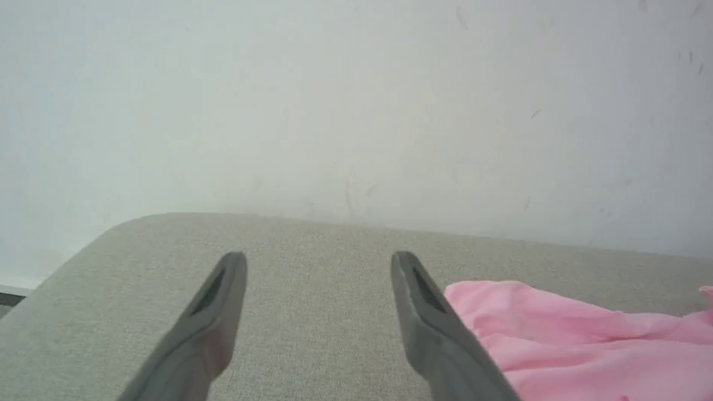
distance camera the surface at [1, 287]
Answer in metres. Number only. 0.771
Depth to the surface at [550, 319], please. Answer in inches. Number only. 10.7
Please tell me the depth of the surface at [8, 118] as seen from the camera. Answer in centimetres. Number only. 56.5
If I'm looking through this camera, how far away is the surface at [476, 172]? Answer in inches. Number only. 21.8
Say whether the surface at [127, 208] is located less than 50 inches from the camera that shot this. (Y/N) Y
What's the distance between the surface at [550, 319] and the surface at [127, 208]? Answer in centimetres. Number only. 65.3
